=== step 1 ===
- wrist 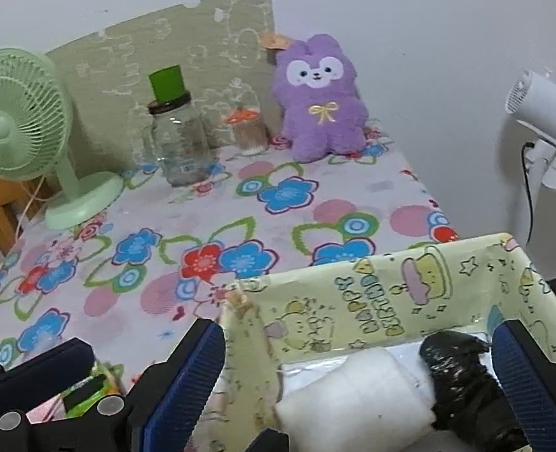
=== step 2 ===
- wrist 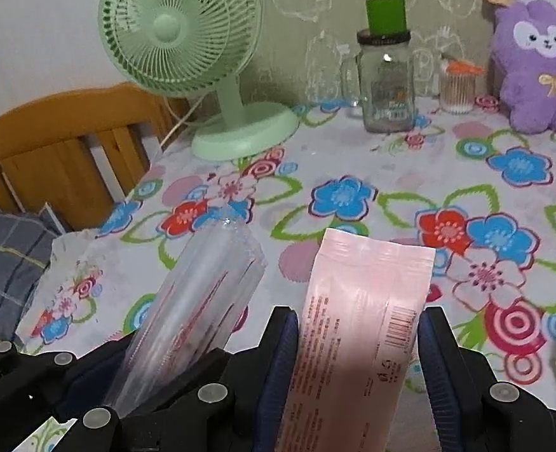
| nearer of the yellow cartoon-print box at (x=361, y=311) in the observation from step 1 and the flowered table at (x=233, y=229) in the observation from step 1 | yellow cartoon-print box |
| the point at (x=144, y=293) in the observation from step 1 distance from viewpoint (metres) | 0.431 |
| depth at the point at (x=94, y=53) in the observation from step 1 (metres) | 0.641 |
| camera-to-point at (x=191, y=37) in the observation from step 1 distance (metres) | 0.641 |
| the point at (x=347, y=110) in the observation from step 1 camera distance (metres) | 0.587 |
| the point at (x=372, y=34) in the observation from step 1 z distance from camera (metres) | 0.640 |
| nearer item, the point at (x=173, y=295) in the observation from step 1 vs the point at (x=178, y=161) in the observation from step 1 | point at (x=173, y=295) in the observation from step 1 |
